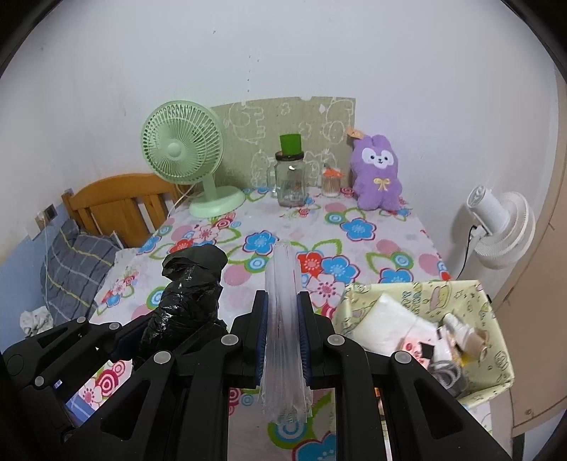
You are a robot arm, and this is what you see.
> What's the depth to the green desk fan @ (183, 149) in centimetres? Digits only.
40.9
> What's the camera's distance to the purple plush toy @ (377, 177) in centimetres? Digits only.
49.5
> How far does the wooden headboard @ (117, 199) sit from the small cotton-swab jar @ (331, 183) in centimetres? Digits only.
87.6
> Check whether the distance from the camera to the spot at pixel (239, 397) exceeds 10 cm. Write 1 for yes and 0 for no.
1
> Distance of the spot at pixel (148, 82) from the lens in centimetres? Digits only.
47.7
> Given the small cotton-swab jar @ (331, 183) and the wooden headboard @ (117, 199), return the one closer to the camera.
small cotton-swab jar
